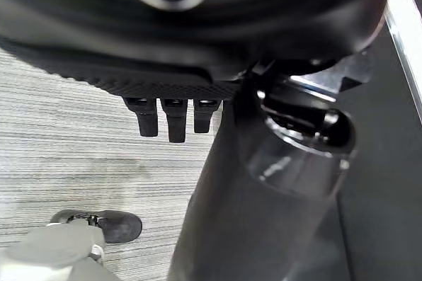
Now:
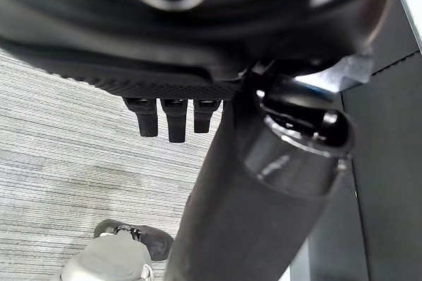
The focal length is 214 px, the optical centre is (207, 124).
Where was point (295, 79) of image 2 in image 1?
moved
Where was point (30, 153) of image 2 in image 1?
out of view
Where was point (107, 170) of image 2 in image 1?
[65, 162]
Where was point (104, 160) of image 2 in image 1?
[60, 152]
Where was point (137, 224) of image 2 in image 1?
[108, 210]
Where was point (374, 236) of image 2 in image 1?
[349, 184]
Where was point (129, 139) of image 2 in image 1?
[85, 126]
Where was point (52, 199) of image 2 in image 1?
[10, 200]
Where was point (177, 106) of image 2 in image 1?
on the gripper
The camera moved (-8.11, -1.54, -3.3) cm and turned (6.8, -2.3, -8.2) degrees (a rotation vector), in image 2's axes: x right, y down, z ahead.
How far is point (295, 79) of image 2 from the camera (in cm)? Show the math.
Match in image 1: it moved, so can't triangulate
Depth by eye ~ 6.9 cm
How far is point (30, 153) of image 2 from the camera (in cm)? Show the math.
Match in image 1: out of view, so can't triangulate
Depth by eye ~ 51.6 cm
